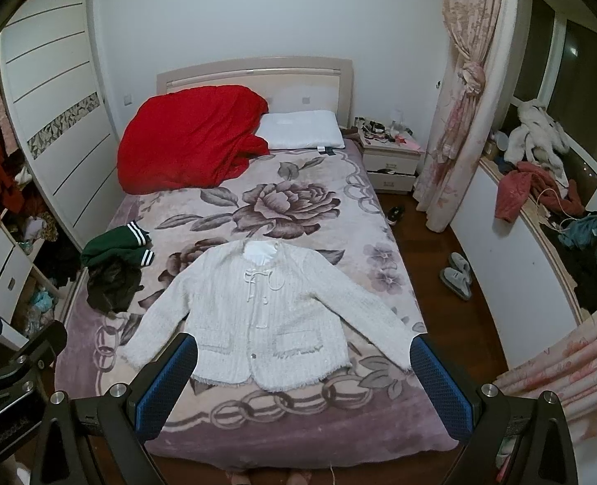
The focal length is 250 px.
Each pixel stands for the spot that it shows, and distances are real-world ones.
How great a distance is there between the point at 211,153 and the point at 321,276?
84.8 cm

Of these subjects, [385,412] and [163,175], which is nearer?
[385,412]

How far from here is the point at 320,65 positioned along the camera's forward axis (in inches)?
55.67

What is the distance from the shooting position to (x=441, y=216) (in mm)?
1573

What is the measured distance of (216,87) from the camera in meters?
1.31

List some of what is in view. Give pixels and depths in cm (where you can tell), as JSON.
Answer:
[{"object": "white fuzzy jacket", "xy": [256, 312], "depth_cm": 76.0}, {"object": "cluttered sill", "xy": [553, 212]}]

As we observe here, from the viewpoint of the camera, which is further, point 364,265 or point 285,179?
point 285,179

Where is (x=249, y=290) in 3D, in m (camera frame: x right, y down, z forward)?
(-0.161, 0.156, 0.811)

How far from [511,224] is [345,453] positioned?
4.438ft

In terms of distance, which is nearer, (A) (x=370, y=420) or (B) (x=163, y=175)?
(A) (x=370, y=420)

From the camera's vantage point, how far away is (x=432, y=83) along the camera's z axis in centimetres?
148.8

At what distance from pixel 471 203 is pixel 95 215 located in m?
2.64

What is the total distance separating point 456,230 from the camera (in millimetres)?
1578

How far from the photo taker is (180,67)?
4.431ft

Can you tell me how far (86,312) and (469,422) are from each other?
3.794 ft

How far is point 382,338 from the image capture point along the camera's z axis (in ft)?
2.30

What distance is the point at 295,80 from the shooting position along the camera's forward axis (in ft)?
4.81

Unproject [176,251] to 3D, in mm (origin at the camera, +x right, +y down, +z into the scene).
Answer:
(-487, 30, 933)
